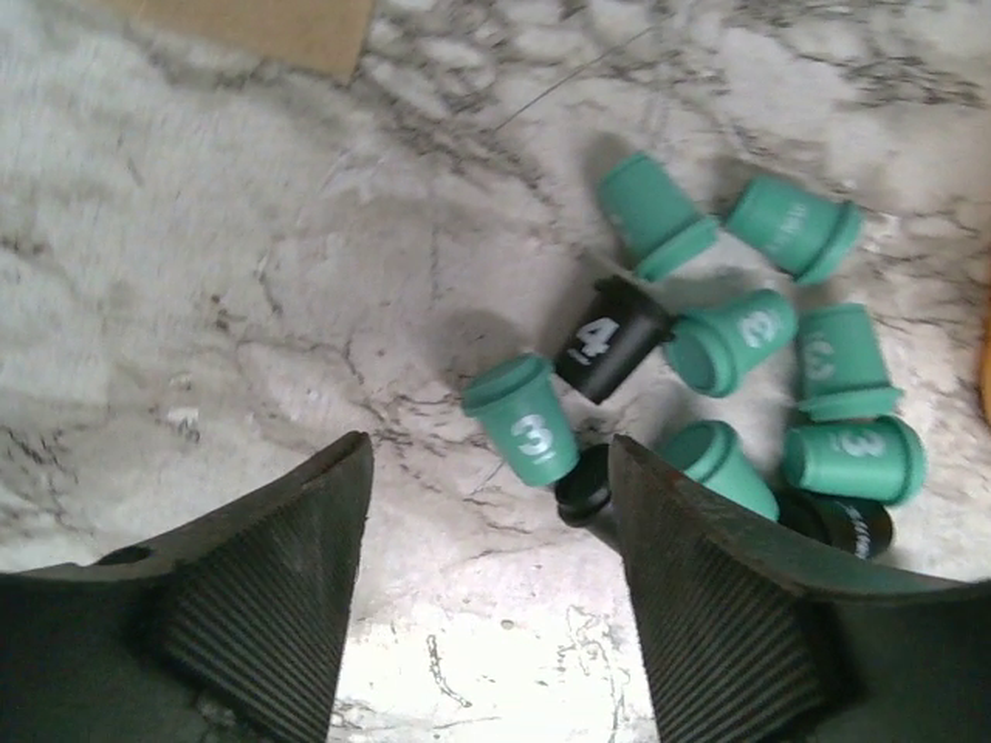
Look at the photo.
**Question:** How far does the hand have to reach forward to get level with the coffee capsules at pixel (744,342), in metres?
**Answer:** roughly 0.066 metres

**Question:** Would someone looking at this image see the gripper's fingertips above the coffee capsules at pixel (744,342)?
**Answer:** no

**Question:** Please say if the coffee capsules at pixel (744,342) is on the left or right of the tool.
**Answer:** right

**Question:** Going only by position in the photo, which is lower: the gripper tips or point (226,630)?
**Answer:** point (226,630)

